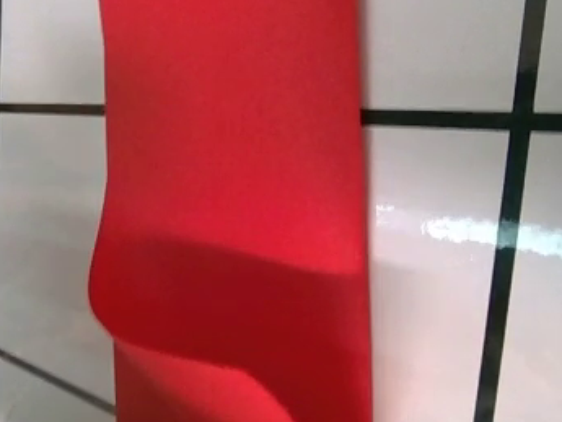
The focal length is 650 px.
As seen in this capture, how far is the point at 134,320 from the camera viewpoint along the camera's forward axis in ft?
0.658

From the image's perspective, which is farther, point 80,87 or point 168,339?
point 80,87

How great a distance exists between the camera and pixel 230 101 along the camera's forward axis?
0.574 feet

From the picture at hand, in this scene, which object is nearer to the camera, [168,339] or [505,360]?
[505,360]

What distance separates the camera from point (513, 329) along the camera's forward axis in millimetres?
136

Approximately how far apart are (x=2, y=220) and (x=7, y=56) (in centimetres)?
6.5

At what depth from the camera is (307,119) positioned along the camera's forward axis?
162 mm

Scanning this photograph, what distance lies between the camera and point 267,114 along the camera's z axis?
16.8 centimetres

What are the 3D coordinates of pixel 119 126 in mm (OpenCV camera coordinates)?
(-52, -27, 203)

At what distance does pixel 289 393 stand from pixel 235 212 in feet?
0.164

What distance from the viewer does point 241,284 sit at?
0.176 metres

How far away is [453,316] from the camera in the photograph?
0.469ft

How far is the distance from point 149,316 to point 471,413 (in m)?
0.099

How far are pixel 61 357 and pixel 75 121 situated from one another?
0.086 meters

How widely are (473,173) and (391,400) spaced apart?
55 millimetres

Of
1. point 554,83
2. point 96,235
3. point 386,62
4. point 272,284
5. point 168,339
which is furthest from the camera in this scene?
point 96,235

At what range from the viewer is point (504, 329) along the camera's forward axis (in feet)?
0.449

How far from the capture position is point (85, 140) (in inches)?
8.46

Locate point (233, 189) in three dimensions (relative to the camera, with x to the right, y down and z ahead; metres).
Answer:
(-0.013, -0.006, 0.176)

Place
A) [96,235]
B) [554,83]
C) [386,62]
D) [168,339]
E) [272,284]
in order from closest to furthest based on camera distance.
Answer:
[554,83], [386,62], [272,284], [168,339], [96,235]

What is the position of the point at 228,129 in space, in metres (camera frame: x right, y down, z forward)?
(-0.015, -0.022, 0.176)

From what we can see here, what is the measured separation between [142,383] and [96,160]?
0.246 feet

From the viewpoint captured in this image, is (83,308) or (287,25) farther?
(83,308)
